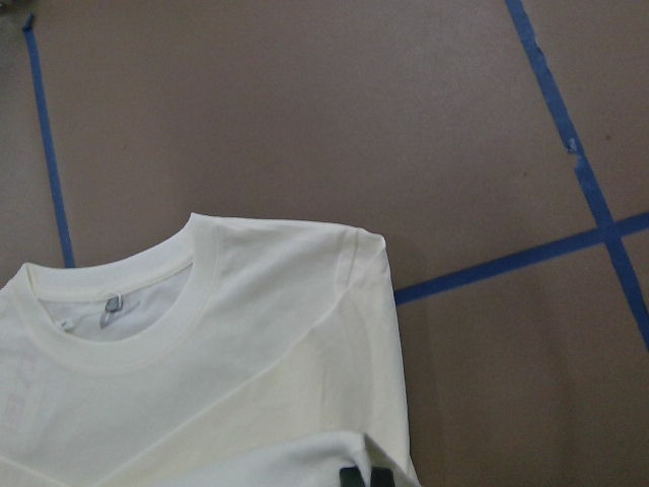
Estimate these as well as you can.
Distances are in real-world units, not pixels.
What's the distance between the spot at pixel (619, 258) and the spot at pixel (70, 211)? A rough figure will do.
Around 42 centimeters, point to point.

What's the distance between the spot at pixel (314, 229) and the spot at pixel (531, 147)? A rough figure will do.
Around 16 centimeters, point to point.

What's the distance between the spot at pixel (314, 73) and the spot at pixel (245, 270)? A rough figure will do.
Around 16 centimeters, point to point.

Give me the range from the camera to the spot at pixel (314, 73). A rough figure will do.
Its depth is about 36 centimeters.

